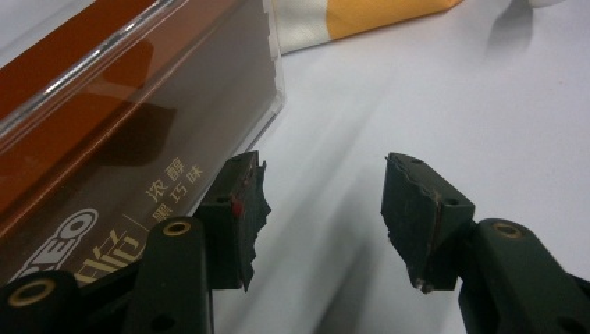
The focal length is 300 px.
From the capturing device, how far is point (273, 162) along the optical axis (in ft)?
0.45

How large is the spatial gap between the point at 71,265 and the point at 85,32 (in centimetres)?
6.9

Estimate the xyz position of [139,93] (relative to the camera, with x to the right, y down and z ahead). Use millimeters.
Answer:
(-40, -19, 78)

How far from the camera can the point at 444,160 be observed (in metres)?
0.13

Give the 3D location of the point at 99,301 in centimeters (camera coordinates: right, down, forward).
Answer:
(-3.8, 2.7, 5.9)

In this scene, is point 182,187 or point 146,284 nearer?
point 146,284

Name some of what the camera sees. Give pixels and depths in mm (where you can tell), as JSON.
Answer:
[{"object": "brown chocolate box", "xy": [105, 167], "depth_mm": 77}, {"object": "clear plastic tray", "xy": [274, 77]}]

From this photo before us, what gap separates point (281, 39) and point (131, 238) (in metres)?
0.12

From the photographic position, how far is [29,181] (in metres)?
0.07

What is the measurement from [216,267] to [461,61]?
0.16 m

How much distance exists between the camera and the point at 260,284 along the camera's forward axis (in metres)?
0.11

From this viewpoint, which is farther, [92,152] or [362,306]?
[362,306]

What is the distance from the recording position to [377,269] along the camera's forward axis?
0.368 feet

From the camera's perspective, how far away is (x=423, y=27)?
17.4cm

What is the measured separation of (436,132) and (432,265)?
8.6cm

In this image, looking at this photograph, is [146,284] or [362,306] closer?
[146,284]

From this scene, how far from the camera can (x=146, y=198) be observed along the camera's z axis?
9.4 centimetres

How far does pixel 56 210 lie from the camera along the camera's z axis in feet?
0.23
